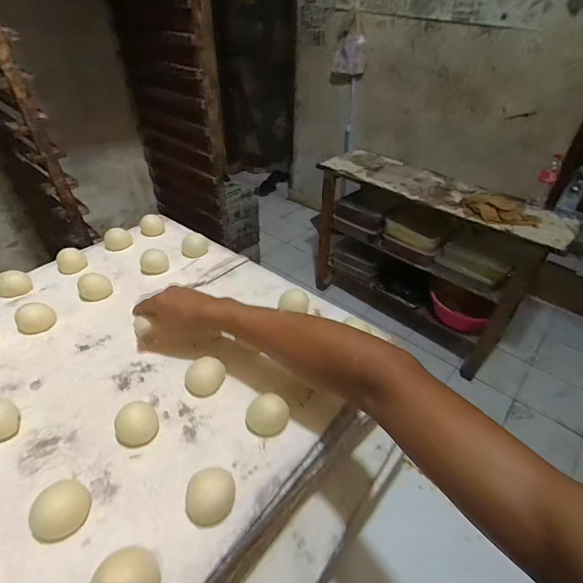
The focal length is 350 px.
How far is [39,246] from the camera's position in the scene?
1.70 metres

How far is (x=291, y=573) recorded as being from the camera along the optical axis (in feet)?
1.28

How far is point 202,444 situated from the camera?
1.272ft

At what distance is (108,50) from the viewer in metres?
1.58

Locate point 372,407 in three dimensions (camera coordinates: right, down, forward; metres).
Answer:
(0.075, 0.108, 0.321)

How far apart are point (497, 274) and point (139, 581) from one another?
1.53 metres

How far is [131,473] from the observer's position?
360 millimetres

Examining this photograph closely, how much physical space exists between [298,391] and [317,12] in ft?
8.43

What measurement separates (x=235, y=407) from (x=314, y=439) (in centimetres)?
10.4

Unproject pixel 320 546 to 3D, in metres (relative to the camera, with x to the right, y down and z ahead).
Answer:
(0.036, 0.314, 0.417)

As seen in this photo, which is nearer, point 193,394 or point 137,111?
point 193,394

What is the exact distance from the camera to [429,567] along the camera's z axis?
1.589 feet

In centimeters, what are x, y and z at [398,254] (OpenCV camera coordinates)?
(53.2, -17.8, 175.9)

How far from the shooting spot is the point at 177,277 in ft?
2.03

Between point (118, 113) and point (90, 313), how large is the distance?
155.9cm

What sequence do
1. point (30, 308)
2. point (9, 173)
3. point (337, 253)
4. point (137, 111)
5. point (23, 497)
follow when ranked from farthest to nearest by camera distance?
point (337, 253) > point (137, 111) > point (9, 173) > point (30, 308) > point (23, 497)

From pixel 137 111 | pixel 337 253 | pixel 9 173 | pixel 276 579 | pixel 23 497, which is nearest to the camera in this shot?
pixel 23 497

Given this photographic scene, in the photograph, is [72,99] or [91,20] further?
[72,99]

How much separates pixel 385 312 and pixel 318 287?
485 mm

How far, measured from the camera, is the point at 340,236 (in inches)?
79.32

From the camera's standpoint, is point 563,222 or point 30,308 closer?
point 30,308

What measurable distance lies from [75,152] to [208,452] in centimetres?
187.8

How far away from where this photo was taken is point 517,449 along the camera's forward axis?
24.4cm
